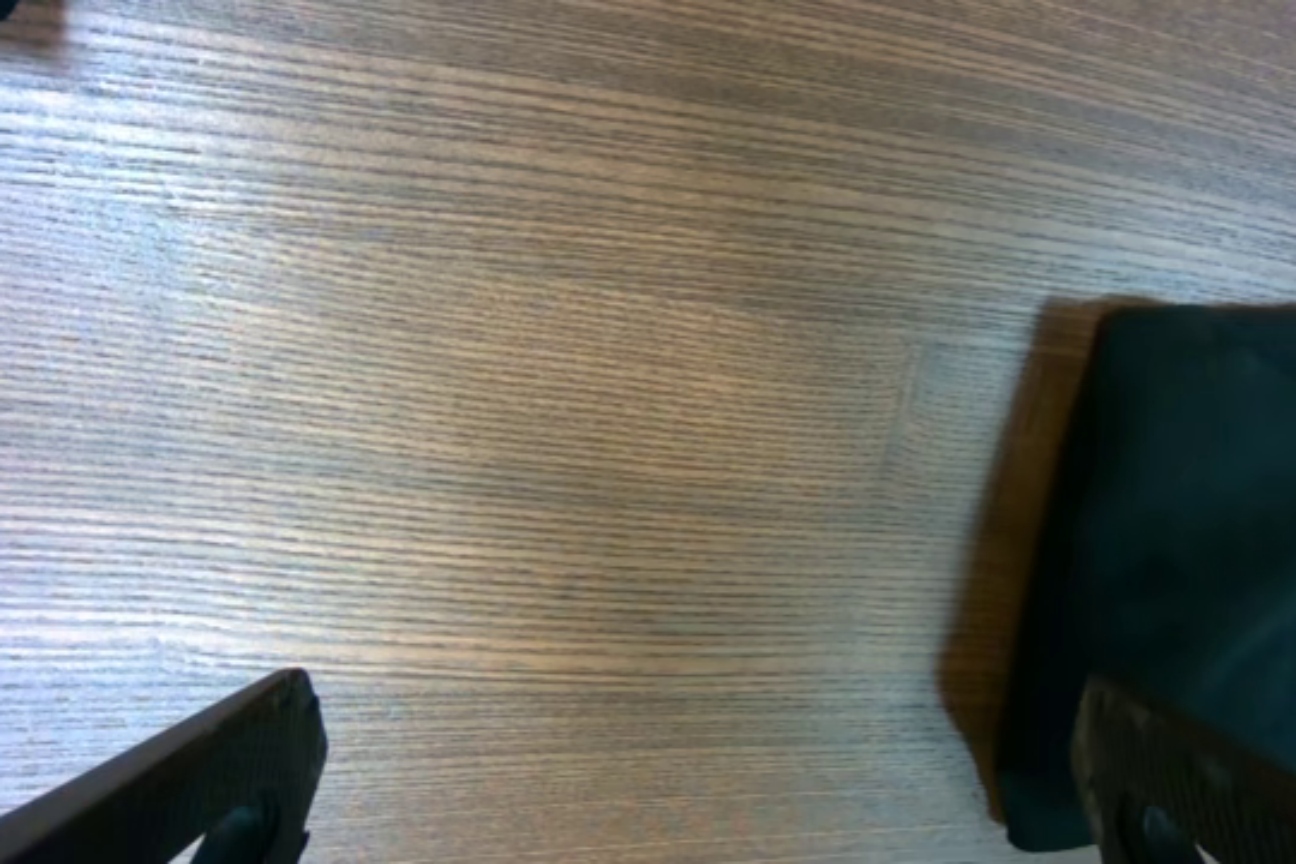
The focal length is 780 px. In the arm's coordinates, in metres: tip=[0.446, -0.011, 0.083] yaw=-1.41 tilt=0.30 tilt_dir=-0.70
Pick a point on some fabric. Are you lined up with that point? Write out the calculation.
Fabric: at (1249, 586)
Spot straight below the gripper: (609, 474)
Error right in the image ≈ 0.181 m
Error up in the image ≈ -0.041 m
Image right, in the arm's axes = (cos(yaw), sin(yaw)) = (cos(-1.41), sin(-1.41)) = (0.160, -0.987)
Image up, in the arm's axes = (-sin(yaw), cos(yaw)) = (0.987, 0.160)
Move = error right · image right + error up · image up = 0.181 · (0.160, -0.987) + (-0.041) · (0.987, 0.160) = (-0.012, -0.185) m
Goal = tip + move = (0.446, -0.011) + (-0.012, -0.185) = (0.434, -0.196) m
Distance to move = √((-0.012)² + (-0.185)²) = 0.185 m
Lined up (within 0.02 m)? 0.185 ≥ 0.02, so no
